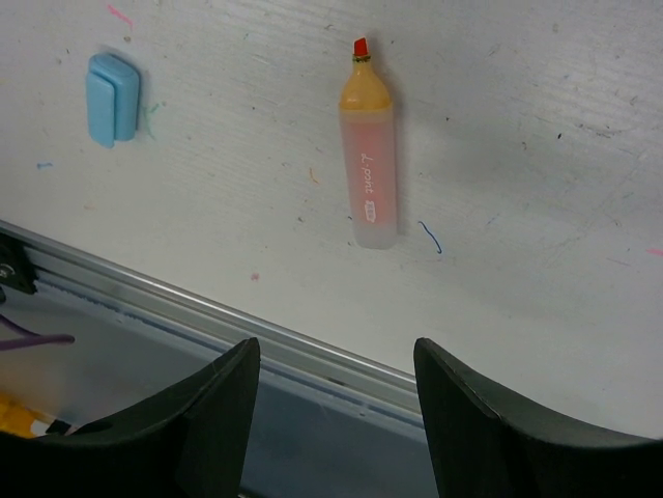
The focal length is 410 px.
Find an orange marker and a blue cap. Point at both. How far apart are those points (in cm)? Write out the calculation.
Orange marker: at (367, 113), depth ≈ 17.3 cm
Blue cap: at (111, 82), depth ≈ 19.6 cm
Difference across the image ≈ 12.5 cm
Depth difference = 19.6 - 17.3 = 2.3 cm
Straight-line distance = √(difference across the image² + depth difference²) = √(12.5² + 2.3²) = 12.7 cm
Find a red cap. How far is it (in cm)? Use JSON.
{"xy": [359, 46], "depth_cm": 15.9}
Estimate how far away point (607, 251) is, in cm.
19.7
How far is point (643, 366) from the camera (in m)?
0.243
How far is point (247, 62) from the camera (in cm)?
18.5
